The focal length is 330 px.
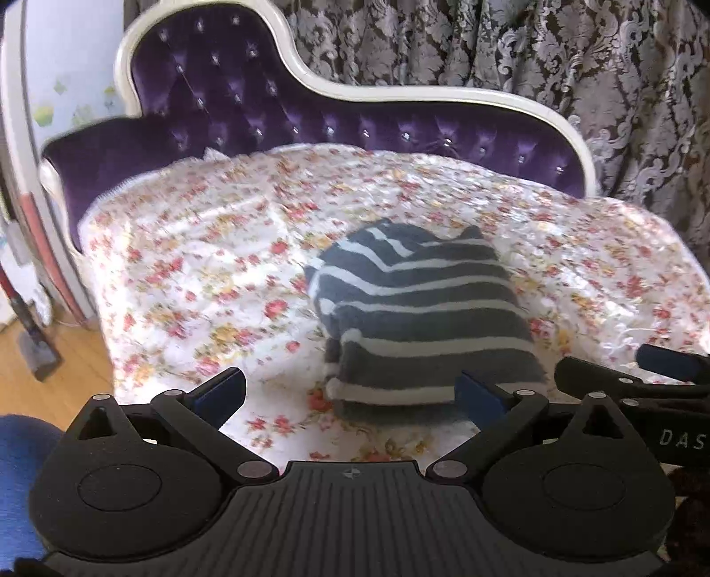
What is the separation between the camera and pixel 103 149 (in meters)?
0.538

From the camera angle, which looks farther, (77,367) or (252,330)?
(77,367)

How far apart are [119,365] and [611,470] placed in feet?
1.246

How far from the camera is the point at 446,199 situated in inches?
20.39

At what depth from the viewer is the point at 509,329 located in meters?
0.232

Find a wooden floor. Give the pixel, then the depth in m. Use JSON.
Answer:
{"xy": [79, 373], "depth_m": 0.654}

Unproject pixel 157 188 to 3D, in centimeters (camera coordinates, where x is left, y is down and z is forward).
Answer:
(39.4, -22.0, 56.5)

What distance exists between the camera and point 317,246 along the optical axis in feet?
1.290

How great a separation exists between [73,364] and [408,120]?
1093 mm

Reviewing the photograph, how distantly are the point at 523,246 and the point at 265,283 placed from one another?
345 mm

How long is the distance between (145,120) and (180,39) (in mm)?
240

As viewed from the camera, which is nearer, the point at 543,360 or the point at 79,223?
the point at 543,360

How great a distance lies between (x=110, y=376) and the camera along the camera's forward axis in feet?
2.178

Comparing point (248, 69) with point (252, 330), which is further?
point (248, 69)

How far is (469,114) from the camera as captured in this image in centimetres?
64.1

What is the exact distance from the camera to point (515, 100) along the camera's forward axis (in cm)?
60.4

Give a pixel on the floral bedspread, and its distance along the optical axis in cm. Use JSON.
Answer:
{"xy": [199, 275], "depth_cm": 36.7}

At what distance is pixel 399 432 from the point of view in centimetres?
21.2

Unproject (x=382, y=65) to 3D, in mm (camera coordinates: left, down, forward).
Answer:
(-76, -562, 662)
